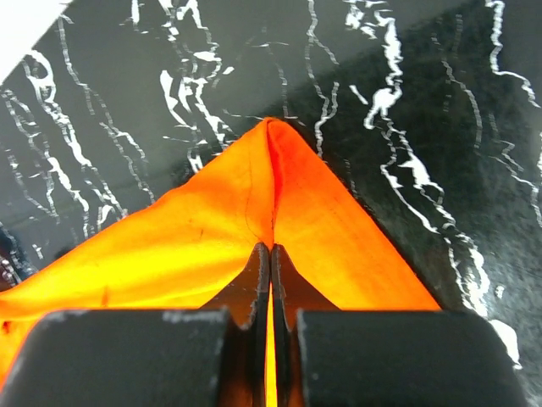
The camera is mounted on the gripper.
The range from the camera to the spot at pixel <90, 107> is 0.236 metres.
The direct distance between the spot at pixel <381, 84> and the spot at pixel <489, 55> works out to 0.044 metres.
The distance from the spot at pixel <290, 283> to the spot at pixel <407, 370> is 0.067 metres.
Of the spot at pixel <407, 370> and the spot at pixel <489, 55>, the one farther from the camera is the spot at pixel <489, 55>.
